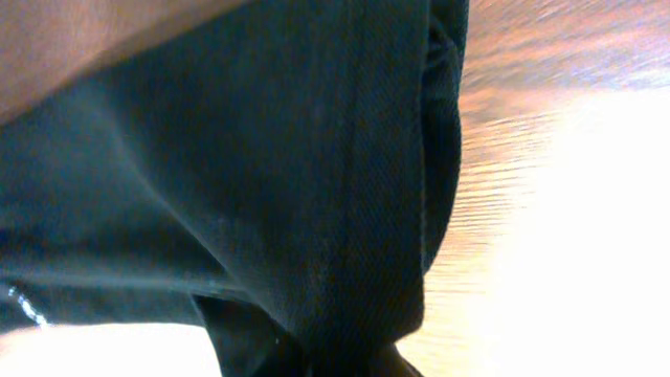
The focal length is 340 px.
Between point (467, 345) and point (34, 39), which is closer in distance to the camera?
point (467, 345)

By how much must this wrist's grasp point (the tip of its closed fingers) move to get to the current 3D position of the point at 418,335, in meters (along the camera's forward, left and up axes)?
(0.077, -0.044, -0.041)

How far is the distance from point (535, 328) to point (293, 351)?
0.429 ft

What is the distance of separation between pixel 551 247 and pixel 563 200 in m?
0.020

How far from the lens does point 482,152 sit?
12.5cm

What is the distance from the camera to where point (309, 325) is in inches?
2.88

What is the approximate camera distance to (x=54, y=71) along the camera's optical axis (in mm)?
190

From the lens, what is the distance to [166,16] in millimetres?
151

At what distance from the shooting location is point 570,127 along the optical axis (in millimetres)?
111

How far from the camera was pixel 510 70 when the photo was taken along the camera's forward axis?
11.1cm

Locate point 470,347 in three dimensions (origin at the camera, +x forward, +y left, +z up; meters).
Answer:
(0.163, -0.067, -0.077)

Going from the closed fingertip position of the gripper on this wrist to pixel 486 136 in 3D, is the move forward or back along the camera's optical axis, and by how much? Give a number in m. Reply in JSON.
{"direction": "forward", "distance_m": 0.027}

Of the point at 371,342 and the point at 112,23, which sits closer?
the point at 371,342

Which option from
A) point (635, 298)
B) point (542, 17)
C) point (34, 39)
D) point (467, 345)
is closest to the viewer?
point (542, 17)

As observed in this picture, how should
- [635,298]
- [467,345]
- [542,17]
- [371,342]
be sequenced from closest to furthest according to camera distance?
[371,342] < [542,17] < [635,298] < [467,345]

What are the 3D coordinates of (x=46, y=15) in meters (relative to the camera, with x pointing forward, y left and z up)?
(0.179, 0.151, 0.091)

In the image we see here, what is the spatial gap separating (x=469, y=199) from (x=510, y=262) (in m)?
0.032

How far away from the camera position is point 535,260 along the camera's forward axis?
0.438ft

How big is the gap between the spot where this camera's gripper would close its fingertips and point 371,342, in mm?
32

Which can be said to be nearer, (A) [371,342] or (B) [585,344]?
(A) [371,342]

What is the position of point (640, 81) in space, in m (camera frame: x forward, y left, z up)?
(0.100, -0.091, 0.031)

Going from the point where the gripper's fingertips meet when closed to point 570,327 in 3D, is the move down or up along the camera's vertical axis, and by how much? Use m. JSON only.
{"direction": "down", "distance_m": 0.023}

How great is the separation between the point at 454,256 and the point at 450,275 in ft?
0.036

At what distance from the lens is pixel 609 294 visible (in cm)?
12.8

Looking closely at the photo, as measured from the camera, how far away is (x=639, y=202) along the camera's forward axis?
4.42 inches

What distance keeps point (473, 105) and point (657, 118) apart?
0.172 ft
